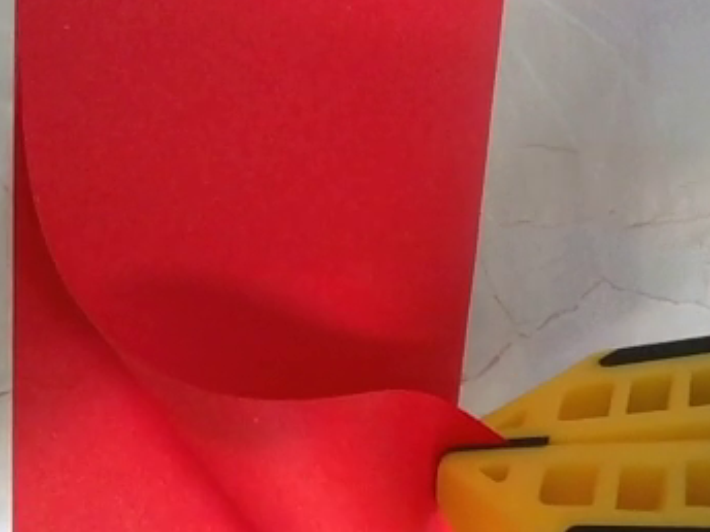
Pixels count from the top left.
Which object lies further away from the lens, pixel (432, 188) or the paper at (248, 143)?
pixel (432, 188)

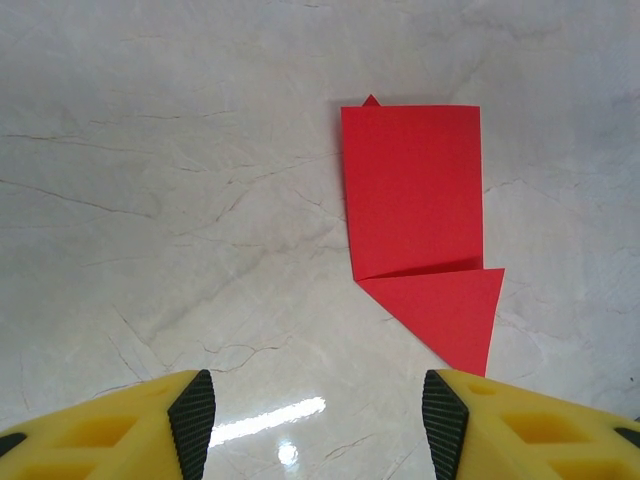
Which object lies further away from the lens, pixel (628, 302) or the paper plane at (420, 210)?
pixel (628, 302)

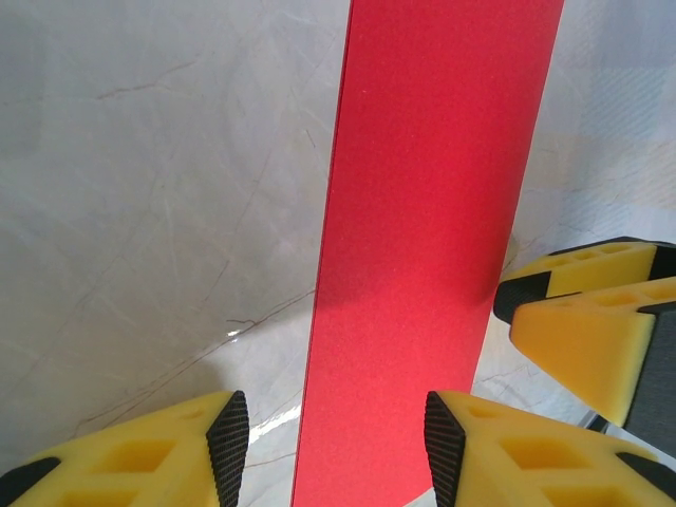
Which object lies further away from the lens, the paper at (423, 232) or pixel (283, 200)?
the paper at (423, 232)

